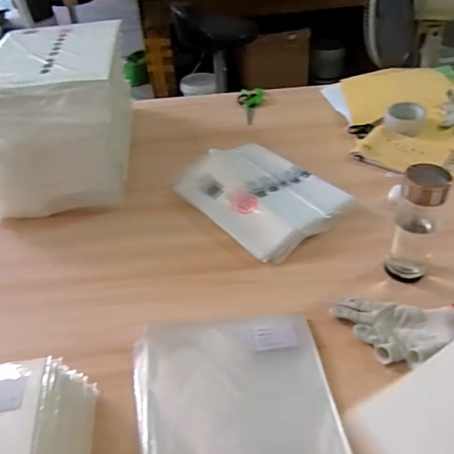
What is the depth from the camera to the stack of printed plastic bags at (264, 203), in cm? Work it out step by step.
Edge pixels: (211, 149), (315, 234)
True size across the line of sight ≈ 26.4 cm
Apparent size = sqrt((315 - 211)^2 + (234 - 149)^2) = 134 px
Focal length ≈ 450 px
Distance = focal length * true size / apparent size = 450 * 26.4 / 134 = 88.7 cm
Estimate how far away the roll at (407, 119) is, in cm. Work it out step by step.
Edge pixels: (383, 119), (425, 119)
True size across the line of sight ≈ 9.6 cm
Apparent size = 425 - 383 = 42 px
Distance = focal length * true size / apparent size = 450 * 9.6 / 42 = 102.9 cm
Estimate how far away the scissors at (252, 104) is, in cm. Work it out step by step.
Edge pixels: (250, 90), (250, 124)
True size across the line of sight ≈ 9.4 cm
Apparent size = 124 - 90 = 34 px
Distance = focal length * true size / apparent size = 450 * 9.4 / 34 = 124.4 cm
